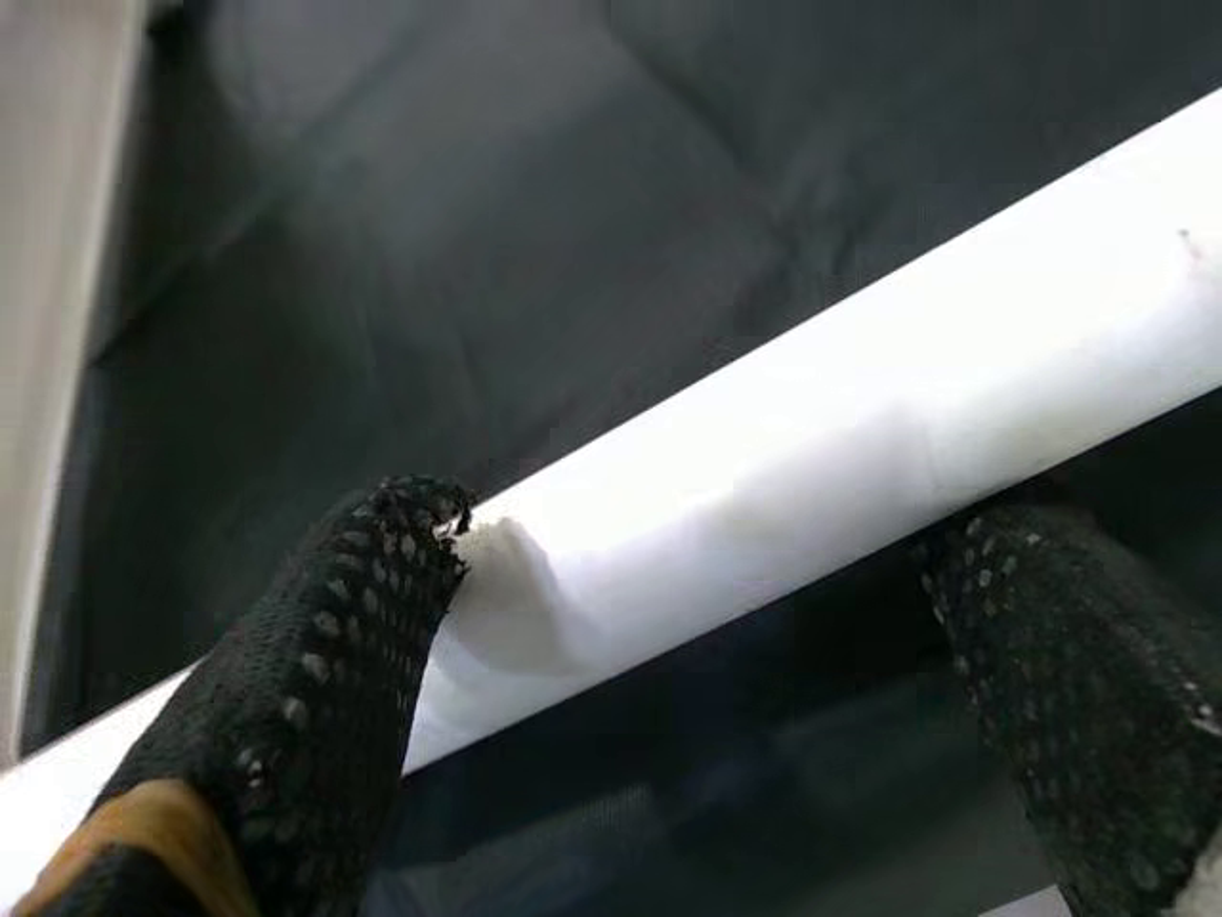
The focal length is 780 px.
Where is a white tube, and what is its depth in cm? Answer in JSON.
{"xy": [1062, 323], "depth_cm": 7.5}
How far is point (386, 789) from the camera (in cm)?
7.0
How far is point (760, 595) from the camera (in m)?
0.09
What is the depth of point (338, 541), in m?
0.08
